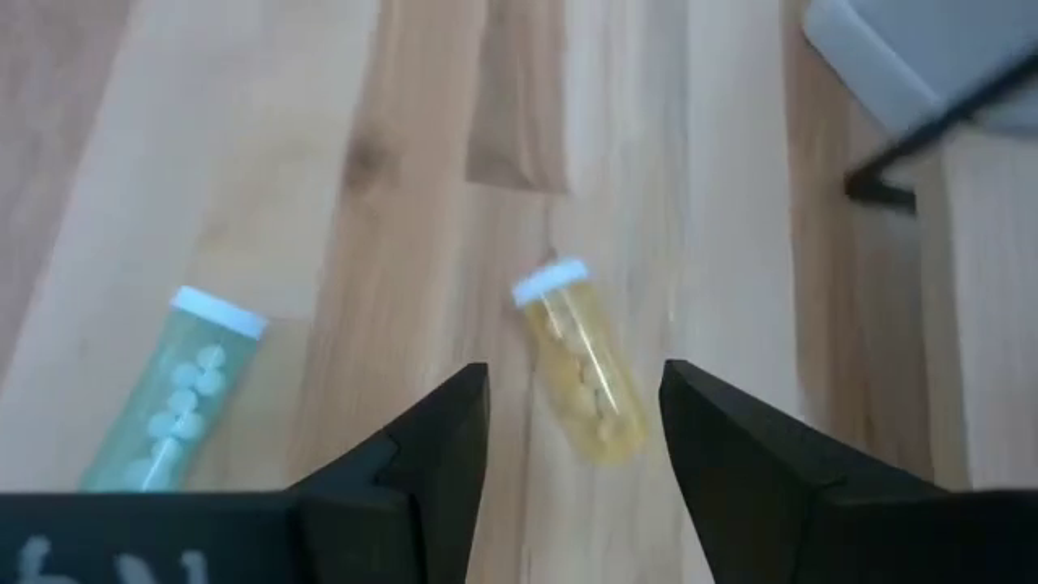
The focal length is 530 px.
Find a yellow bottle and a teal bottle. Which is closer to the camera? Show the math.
Yellow bottle: at (579, 372), depth ~ 18.5 cm
Teal bottle: at (172, 386), depth ~ 15.5 cm
Compare the depths: 15.5 < 18.5
Answer: teal bottle
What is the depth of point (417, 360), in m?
0.18
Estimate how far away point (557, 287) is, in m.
0.19
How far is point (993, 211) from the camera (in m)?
0.17
